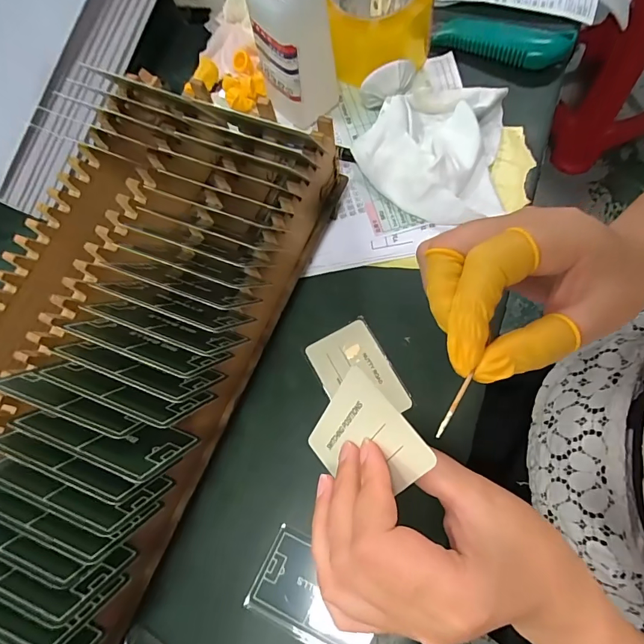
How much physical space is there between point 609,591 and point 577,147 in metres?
1.183

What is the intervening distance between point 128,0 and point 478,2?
0.340 m

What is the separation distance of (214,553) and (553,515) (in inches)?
11.64

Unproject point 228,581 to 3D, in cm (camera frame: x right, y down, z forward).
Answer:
(-6.5, 18.4, 27.3)

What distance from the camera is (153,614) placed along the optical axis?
0.269m

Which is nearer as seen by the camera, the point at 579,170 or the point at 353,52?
the point at 353,52

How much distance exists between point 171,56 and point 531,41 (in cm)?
36.6

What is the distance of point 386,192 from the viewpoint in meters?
0.372

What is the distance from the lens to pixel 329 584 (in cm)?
16.2

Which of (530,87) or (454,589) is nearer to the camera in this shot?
(454,589)

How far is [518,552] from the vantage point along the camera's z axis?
0.150 meters

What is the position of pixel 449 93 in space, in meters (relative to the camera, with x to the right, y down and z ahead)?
(0.120, -0.205, 0.388)

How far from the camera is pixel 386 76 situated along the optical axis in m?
0.377

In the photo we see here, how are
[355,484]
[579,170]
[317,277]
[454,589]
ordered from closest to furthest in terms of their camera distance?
1. [454,589]
2. [355,484]
3. [317,277]
4. [579,170]

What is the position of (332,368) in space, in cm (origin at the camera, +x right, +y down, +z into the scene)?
(1.1, 4.0, 32.7)

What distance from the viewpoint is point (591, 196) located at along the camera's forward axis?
46.56 inches

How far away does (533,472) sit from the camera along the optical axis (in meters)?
0.365

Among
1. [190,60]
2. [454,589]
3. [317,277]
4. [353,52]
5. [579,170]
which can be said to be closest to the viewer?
[454,589]

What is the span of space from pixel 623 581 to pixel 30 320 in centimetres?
49.3

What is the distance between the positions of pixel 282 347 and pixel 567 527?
0.972 feet

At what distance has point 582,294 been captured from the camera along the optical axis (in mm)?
173

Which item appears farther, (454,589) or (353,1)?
(353,1)

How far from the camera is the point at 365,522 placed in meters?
0.148
